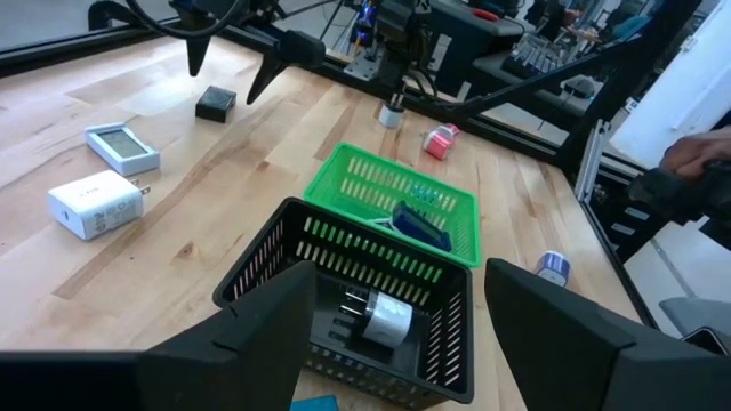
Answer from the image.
How far does the camera sit from point (476, 168)? No need to be exact. Reply in plain English.

That's 57 centimeters.

Need depth of point (658, 339) from the camera. No need to be exact. Reply in plain English.

Around 6 centimeters.

Is the distance from the camera to point (511, 241) smaller than the distance from the camera to point (663, 335)?

No

Which is closest to the camera between point (401, 220) and point (500, 182)? Reply in plain English.

Point (401, 220), it seems.

